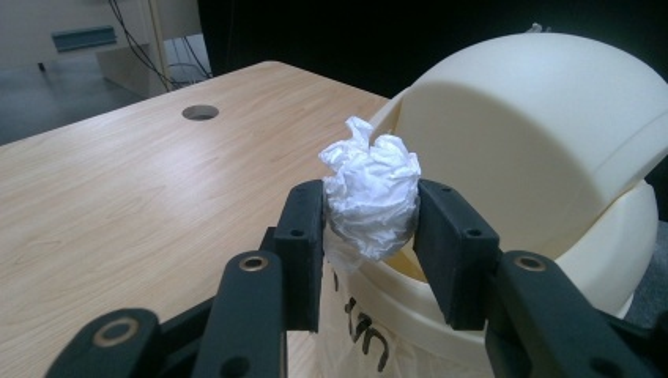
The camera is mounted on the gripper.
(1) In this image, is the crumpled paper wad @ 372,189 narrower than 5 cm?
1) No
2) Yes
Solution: 2
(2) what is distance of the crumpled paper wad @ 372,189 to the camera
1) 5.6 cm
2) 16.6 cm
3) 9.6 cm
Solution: 3
